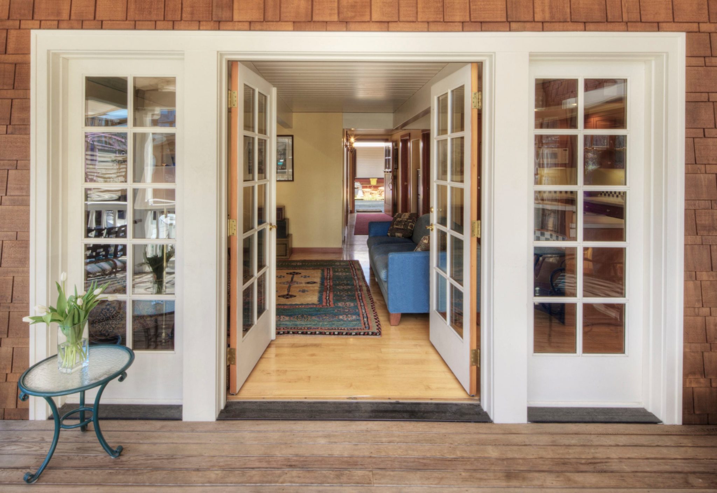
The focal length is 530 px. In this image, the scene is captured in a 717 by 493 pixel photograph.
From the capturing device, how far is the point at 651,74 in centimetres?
288

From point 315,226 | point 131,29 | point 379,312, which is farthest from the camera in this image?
point 315,226

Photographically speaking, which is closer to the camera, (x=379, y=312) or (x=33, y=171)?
(x=33, y=171)

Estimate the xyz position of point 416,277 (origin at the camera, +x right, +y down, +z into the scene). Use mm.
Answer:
(507, 271, 4633)

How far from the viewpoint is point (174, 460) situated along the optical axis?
2457mm

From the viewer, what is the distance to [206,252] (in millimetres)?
2828

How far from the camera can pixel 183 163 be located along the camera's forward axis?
2854 millimetres

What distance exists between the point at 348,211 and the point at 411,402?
36.8 ft

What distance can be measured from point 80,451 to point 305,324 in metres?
2.40

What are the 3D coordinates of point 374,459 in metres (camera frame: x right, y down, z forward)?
(0.07, 0.99, 2.48)

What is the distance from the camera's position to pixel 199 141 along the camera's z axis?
2.79m

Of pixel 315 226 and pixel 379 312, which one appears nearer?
pixel 379 312

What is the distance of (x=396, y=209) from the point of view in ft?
40.3

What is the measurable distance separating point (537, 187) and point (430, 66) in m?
2.37

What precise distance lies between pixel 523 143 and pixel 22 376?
8.52 feet

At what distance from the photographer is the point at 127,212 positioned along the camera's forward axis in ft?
9.73

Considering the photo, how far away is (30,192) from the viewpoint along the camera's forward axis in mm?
2795

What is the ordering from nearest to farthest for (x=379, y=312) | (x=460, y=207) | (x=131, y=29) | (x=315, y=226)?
(x=131, y=29) → (x=460, y=207) → (x=379, y=312) → (x=315, y=226)

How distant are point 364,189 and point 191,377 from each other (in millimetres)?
17973

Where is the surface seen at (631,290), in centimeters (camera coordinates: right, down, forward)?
(153, 25, 297)

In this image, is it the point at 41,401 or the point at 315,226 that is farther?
the point at 315,226

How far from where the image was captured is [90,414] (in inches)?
114

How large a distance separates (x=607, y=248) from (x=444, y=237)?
1052mm
